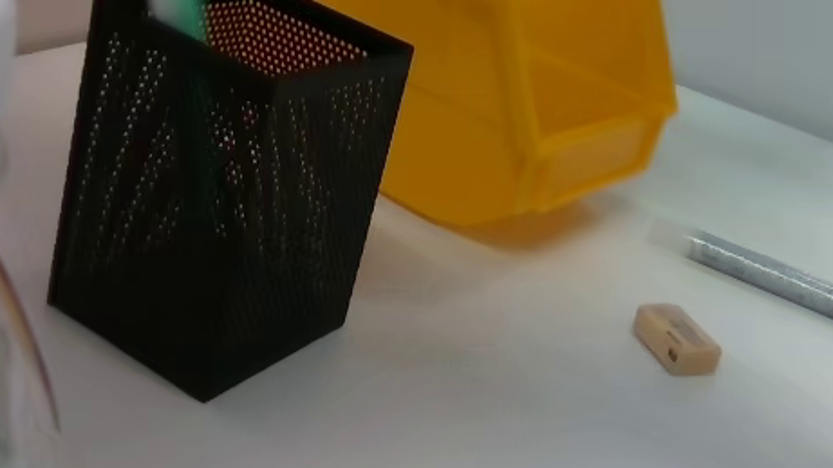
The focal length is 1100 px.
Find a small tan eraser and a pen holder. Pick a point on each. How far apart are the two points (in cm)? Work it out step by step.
Small tan eraser: at (667, 331), depth ~ 44.6 cm
Pen holder: at (224, 168), depth ~ 32.0 cm
Gap in the image plane ~ 16.1 cm
Depth gap = 44.6 - 32.0 = 12.6 cm
Distance = sqrt(gap in the image plane**2 + depth gap**2) = sqrt(16.1**2 + 12.6**2) = 20.4 cm
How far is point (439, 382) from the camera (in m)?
0.388
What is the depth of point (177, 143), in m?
0.327
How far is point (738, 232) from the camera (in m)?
0.597
